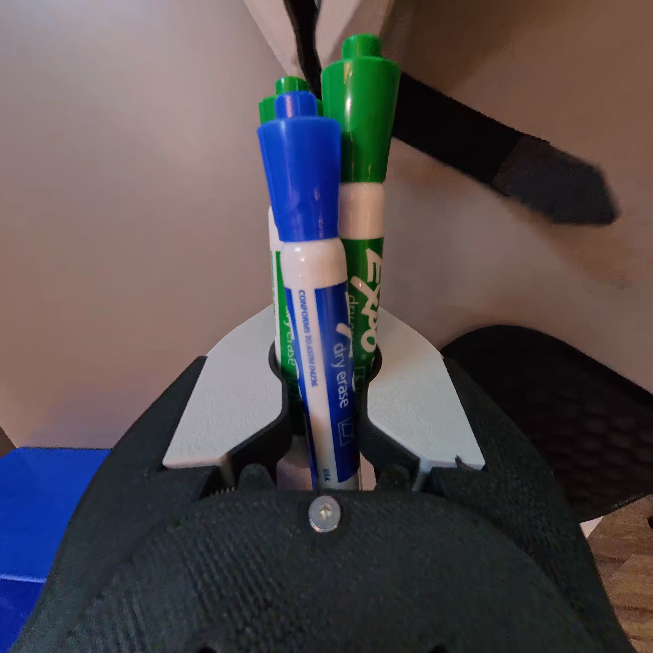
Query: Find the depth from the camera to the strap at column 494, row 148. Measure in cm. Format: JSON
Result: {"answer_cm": 13}
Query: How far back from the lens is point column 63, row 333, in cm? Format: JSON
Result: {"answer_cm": 21}
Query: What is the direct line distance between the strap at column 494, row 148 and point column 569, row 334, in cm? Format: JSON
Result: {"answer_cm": 12}
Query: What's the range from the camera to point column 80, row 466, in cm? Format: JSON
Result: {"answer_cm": 25}
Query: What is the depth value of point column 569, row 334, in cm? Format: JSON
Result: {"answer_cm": 16}
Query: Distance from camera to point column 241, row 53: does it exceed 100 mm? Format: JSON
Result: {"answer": true}
